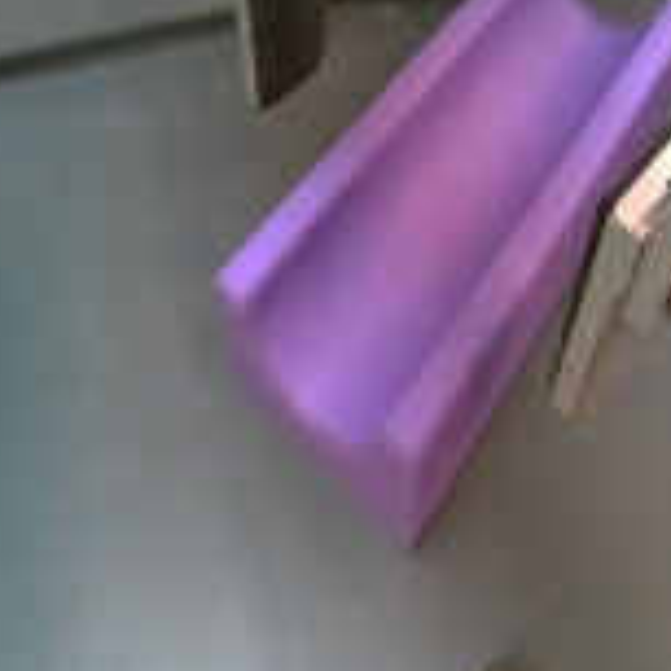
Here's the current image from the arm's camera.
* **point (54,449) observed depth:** 18.1 centimetres.
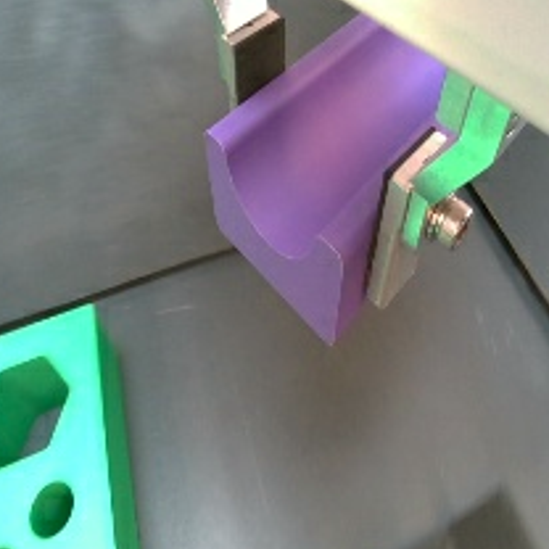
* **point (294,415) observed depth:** 28.8 centimetres.
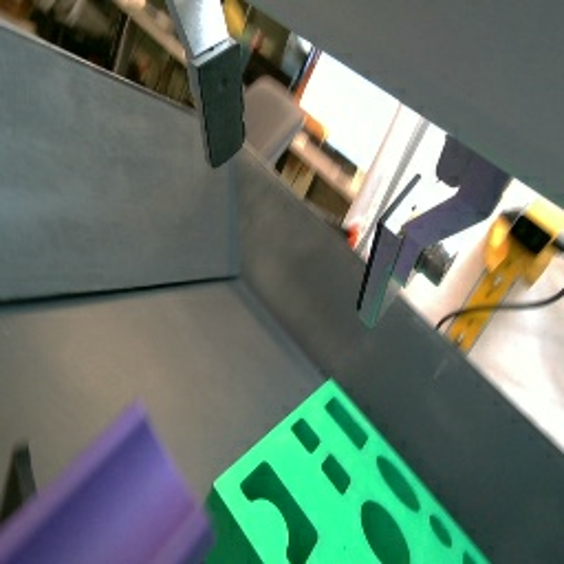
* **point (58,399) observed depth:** 28.3 centimetres.
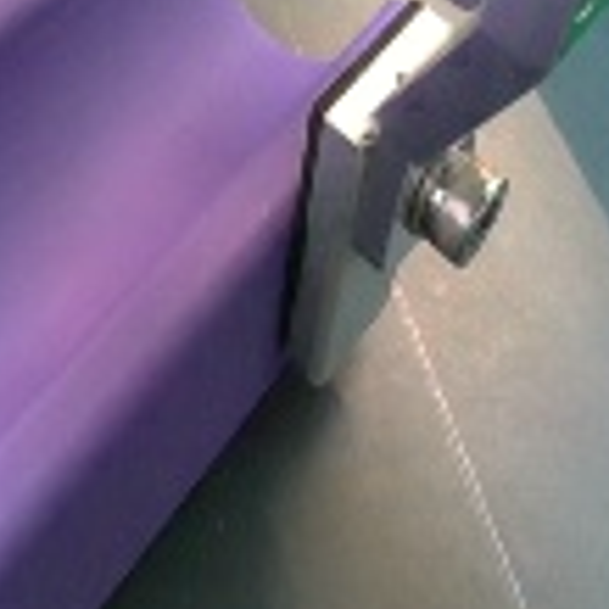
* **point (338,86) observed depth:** 11.9 centimetres.
